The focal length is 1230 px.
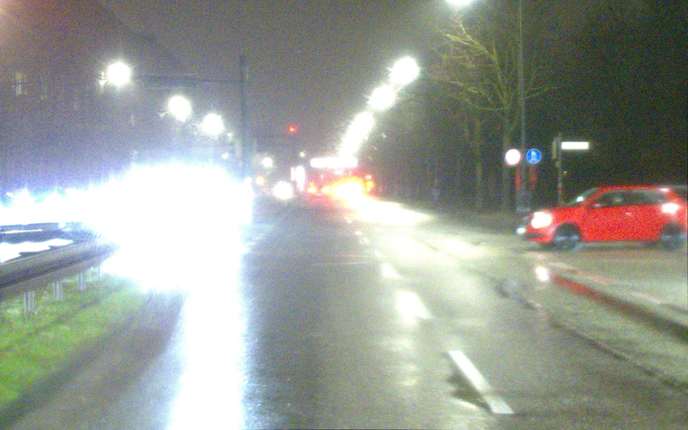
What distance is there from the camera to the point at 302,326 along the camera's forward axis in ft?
44.4

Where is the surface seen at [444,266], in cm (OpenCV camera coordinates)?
(192, 103, 2291)

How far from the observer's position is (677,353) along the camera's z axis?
11705mm

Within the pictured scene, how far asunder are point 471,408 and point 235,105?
33.9 m

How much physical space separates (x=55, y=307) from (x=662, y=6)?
2405 inches

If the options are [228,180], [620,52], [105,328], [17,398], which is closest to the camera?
[17,398]

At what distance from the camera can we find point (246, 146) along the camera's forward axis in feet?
149

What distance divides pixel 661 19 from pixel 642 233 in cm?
4434

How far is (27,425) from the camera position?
784cm

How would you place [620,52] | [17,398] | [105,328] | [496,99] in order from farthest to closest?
[620,52]
[496,99]
[105,328]
[17,398]

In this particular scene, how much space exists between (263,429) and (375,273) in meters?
13.5

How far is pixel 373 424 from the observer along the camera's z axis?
8.21 meters

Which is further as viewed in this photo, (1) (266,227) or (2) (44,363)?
(1) (266,227)

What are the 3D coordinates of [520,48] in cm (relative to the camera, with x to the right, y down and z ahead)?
(851, -765, 5851)

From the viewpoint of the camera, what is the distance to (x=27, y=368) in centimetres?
916

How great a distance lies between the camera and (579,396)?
937 cm

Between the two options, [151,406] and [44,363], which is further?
[44,363]

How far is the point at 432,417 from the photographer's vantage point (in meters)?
8.42

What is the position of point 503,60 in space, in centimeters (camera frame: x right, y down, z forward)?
(770, -707, 5823)

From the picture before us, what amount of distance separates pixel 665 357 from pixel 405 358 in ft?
8.13

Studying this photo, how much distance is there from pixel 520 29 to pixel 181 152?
2320 centimetres

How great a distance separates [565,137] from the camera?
2065 inches

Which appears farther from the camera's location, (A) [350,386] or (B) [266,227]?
(B) [266,227]
